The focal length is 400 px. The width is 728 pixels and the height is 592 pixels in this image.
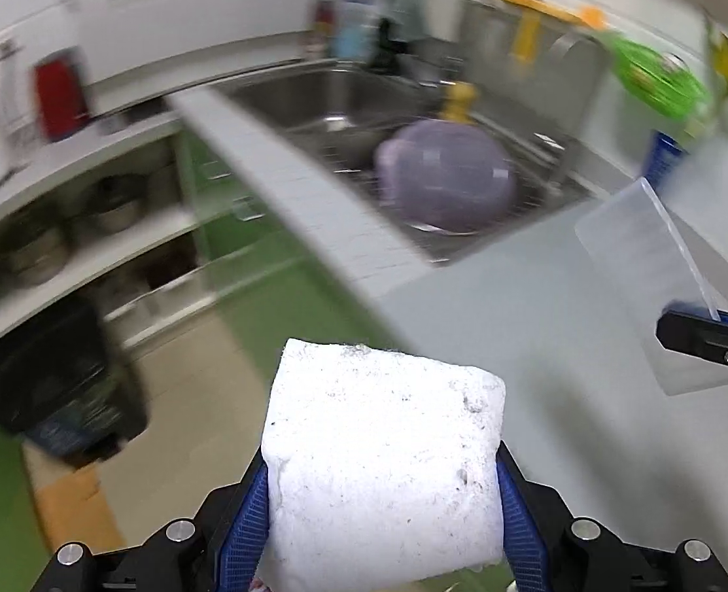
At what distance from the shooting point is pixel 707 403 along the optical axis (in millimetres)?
346

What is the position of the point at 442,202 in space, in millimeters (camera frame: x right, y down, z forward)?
(104, -128, 529)

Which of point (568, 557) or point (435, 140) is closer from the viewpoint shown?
point (568, 557)

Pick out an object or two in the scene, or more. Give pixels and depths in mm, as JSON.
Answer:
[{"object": "black trash bin", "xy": [65, 385], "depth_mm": 777}, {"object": "grey counter", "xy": [510, 314], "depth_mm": 404}, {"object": "steel sink", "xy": [379, 105], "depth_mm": 921}, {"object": "purple bowl", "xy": [445, 177], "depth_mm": 523}]

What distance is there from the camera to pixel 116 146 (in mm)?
761

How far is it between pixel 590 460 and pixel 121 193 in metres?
1.292

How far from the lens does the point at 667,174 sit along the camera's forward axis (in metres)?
0.482

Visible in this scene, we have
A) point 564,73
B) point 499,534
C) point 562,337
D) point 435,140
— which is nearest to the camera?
point 499,534

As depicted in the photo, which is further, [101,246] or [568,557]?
[101,246]

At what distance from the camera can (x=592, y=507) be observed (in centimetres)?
26.7

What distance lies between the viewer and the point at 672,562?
5.0 centimetres

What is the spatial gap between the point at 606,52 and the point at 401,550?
63.8 cm

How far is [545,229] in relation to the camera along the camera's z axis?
52.1 centimetres

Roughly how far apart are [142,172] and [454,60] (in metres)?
1.002

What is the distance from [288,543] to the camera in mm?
85

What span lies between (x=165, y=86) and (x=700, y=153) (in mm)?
1081

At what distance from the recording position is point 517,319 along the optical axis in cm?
40.0

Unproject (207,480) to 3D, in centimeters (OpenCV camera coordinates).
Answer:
(-46.5, 51.9, 101.4)
